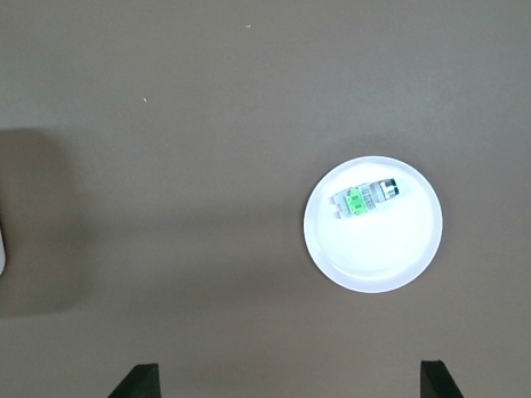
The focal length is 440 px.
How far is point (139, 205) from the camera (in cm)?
60.2
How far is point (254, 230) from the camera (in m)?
0.61
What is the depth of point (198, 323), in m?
0.62
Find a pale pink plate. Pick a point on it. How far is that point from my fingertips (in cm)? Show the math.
Where the fingertips would meet: pixel (290, 370), depth ≈ 16.4 cm
Pale pink plate: pixel (375, 258), depth ≈ 61.0 cm
Ahead = object depth − fingertip depth = 61.0 − 16.4 = 44.6 cm
Right of the fingertips ≈ 8.7 cm
Down from the fingertips ≈ 0.8 cm
Straight-line distance = √(ahead² + right² + down²) = √(44.6² + 8.7² + 0.8²) = 45.4 cm
